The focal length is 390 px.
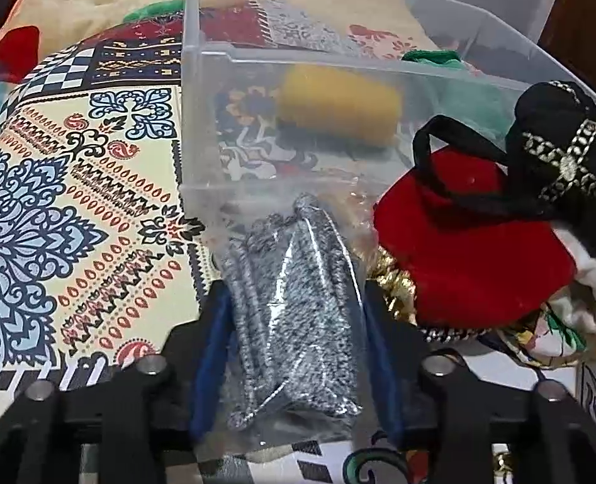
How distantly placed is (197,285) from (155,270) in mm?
17

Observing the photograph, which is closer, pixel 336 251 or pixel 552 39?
pixel 336 251

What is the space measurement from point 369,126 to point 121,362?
0.407ft

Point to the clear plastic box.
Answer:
[296, 39]

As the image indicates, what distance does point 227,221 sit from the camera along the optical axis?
0.521 ft

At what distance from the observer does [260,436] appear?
0.357ft

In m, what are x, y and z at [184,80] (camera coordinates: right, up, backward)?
(-0.035, 0.048, -0.107)

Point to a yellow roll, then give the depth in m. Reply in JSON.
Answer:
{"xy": [337, 102], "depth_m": 0.129}

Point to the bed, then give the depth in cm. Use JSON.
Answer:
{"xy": [44, 179], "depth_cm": 15.2}

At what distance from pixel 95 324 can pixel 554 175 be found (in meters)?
0.166

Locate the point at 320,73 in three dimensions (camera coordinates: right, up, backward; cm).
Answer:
(0.7, 5.4, -11.7)

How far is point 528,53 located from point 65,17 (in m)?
0.552

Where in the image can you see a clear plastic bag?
(292, 291)

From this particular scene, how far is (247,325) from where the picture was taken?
107 millimetres

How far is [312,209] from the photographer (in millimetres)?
123

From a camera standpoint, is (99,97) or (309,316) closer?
(309,316)

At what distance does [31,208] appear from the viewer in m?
0.141

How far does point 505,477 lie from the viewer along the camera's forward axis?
0.347 ft

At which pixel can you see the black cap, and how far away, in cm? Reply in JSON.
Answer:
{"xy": [560, 140], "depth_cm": 11.2}

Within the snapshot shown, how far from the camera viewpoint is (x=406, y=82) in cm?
12.8

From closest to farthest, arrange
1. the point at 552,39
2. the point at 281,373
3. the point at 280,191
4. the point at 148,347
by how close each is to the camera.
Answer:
the point at 281,373 → the point at 148,347 → the point at 280,191 → the point at 552,39

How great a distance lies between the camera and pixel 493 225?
0.423 feet
